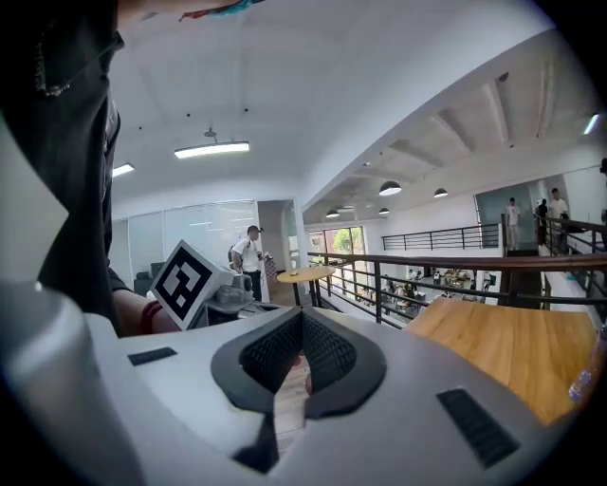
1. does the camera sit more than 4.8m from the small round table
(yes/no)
No
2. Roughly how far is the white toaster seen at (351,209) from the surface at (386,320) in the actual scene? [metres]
I don't see the white toaster anywhere in the frame.
